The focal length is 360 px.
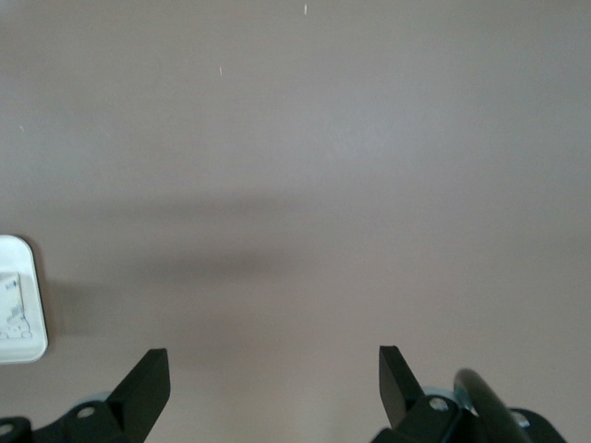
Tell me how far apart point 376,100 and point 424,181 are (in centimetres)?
15.0

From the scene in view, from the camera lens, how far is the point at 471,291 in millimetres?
606

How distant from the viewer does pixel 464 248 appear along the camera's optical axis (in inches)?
23.37

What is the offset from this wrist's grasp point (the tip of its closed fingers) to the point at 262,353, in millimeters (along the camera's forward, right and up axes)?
(457, -50, -168)

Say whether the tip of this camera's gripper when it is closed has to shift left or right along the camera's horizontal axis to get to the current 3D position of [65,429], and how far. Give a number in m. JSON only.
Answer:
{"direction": "left", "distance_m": 0.053}

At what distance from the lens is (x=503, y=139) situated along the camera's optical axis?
22.21 inches

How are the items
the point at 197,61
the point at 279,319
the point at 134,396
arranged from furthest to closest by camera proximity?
the point at 279,319 > the point at 197,61 > the point at 134,396

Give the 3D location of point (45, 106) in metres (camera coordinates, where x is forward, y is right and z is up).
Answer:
(0.549, -0.391, 0.181)

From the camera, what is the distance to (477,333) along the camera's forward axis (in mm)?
619

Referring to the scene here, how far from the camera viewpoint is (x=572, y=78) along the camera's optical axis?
0.550 m

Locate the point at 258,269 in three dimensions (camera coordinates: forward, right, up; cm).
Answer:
(59.6, -6.6, -7.7)

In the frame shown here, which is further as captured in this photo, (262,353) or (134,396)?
(262,353)

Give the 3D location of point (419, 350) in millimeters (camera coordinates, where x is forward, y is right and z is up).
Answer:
(623, 214, -223)

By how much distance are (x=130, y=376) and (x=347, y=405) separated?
23.74 inches

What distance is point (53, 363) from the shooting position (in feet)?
2.035

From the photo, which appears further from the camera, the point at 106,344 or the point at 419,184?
the point at 106,344

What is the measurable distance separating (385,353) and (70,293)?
623mm

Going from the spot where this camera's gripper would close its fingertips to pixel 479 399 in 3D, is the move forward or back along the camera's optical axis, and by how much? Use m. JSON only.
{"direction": "back", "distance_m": 0.052}

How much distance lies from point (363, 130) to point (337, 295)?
10.79 inches

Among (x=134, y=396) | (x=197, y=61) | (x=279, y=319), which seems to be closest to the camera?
(x=134, y=396)

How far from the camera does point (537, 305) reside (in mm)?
612

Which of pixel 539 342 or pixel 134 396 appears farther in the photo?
pixel 539 342

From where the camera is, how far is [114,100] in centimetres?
54.9

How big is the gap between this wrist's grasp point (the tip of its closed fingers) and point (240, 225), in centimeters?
43.1

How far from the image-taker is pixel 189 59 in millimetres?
540

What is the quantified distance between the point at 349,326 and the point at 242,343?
187mm

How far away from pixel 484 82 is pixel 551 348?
1.556 feet
